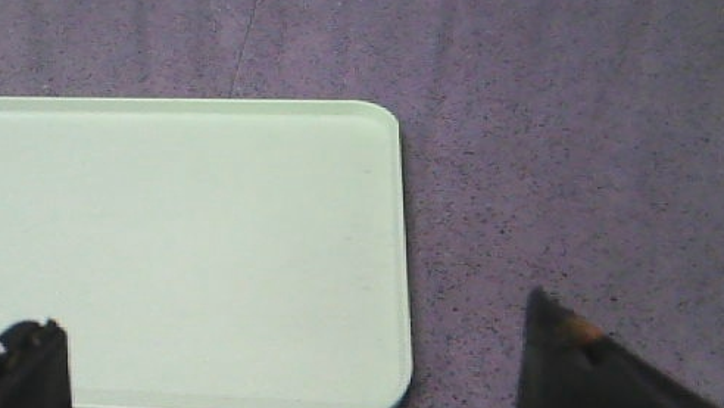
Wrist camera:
To be in line with the tray at 209,243, the fingertips should slide four centimetres to the left.
Depth-wise, along the approach, the tray at 209,243 lies in front of the fingers by twenty-nine centimetres.
